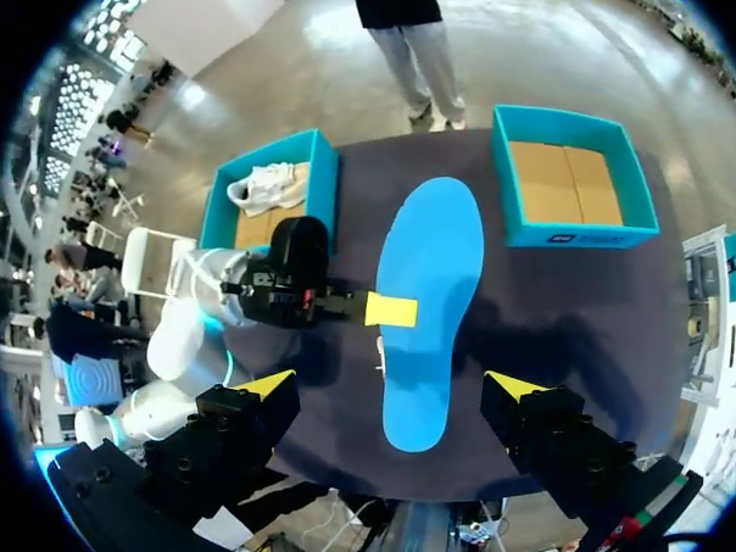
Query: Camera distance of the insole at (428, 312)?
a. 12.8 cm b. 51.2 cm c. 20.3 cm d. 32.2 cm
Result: c
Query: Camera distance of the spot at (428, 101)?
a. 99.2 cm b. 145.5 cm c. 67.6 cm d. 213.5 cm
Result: b
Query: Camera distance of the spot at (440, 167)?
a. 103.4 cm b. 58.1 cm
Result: b
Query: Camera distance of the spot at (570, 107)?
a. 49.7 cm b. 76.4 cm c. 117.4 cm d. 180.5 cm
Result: c
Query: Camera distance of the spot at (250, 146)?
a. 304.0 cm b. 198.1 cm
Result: b
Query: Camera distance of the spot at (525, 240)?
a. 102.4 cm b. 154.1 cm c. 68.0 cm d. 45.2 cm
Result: d
